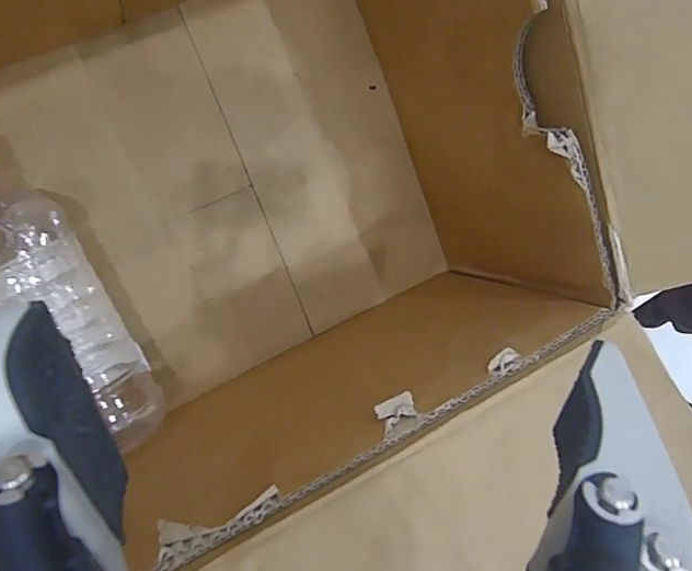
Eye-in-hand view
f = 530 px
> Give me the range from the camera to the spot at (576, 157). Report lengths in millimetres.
Depth: 239mm.
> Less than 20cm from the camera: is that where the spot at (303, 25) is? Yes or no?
No.
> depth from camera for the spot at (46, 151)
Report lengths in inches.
Around 11.6in.
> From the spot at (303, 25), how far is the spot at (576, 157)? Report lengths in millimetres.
195mm
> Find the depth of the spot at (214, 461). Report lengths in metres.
Roughly 0.251m from the viewpoint.
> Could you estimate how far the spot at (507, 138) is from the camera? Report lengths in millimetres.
Maybe 273mm.
